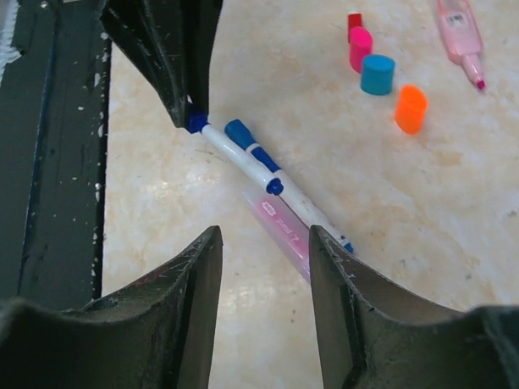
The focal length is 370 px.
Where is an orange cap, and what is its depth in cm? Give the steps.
Position in the image: (411, 109)
Endpoints: (405, 131), (416, 88)
Span in pixels = sqrt((416 - 405)**2 + (131 - 88)**2) = 44 px
True span ~ 3.4 cm
Depth = focal length * true span / span in pixels = 370 * 3.4 / 44 = 28.6 cm
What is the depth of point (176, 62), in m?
0.202
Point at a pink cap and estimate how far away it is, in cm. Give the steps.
Position in the image: (361, 39)
Endpoints: (361, 27), (361, 71)
Span in pixels = 71 - 27 = 44 px
True span ~ 3.5 cm
Depth = focal length * true span / span in pixels = 370 * 3.5 / 44 = 29.4 cm
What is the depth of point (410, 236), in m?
0.255
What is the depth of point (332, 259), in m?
0.107
